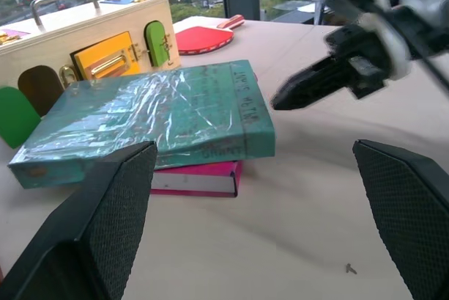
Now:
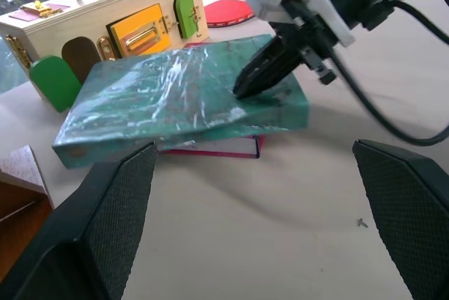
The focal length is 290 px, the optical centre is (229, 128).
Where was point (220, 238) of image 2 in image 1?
[198, 293]
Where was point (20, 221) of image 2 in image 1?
out of view
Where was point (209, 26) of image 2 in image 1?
[180, 54]
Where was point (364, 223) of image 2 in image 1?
[352, 268]
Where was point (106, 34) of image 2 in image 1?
[70, 63]
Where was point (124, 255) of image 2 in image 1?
on the gripper
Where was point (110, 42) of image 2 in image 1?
[75, 71]
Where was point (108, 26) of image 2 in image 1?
[72, 54]
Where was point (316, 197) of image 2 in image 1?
[299, 240]
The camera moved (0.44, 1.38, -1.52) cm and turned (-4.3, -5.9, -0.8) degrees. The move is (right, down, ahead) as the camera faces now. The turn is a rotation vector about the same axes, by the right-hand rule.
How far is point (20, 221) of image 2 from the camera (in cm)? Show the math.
In image 1: out of view, so can't triangulate
Estimated depth ≈ 23.8 cm
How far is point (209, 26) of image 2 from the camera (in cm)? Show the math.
In image 1: (180, 54)
Lens distortion: small
With the camera's turn undone = (180, 54) rotated by (4.3, 5.9, 0.8) degrees = (211, 31)
Disparity in y = 31 − 26 = 5 px, too small to triangulate
Estimated depth ≈ 58.0 cm
